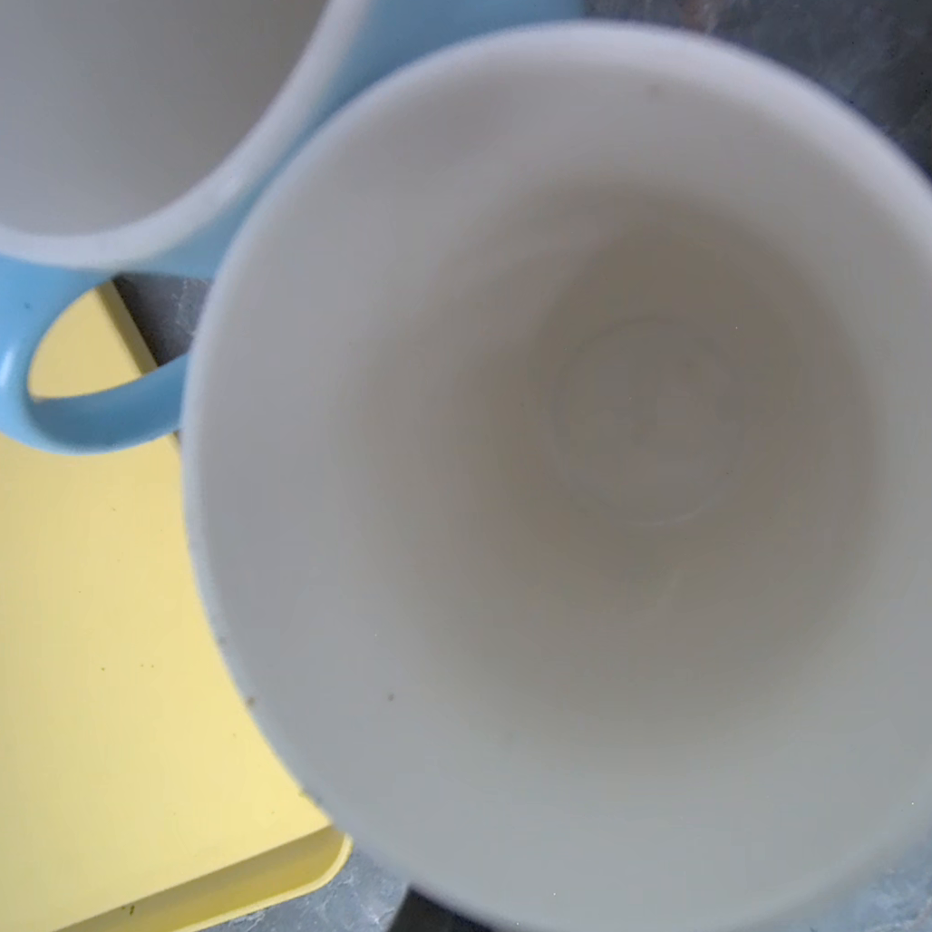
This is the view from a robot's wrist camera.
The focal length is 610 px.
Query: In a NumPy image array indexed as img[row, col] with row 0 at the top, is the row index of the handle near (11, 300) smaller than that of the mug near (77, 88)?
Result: no
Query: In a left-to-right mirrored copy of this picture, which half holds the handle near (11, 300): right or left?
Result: right
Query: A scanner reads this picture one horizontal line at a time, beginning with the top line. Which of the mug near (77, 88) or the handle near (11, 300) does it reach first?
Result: the mug
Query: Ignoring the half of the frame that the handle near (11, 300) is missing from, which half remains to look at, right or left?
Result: left
